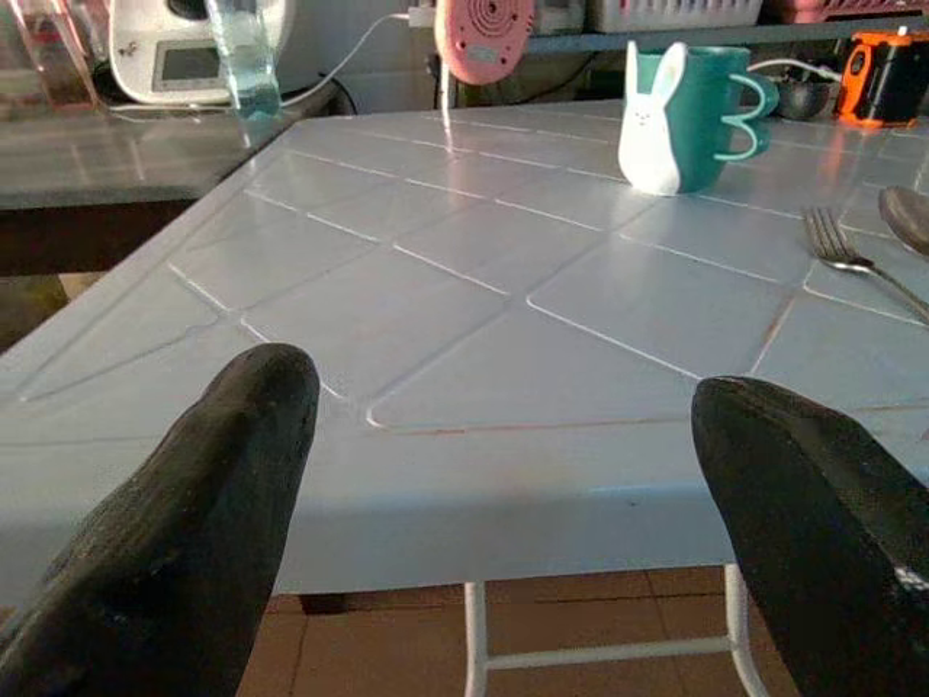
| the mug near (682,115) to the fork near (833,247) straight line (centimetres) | 13.1 |
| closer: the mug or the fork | fork |
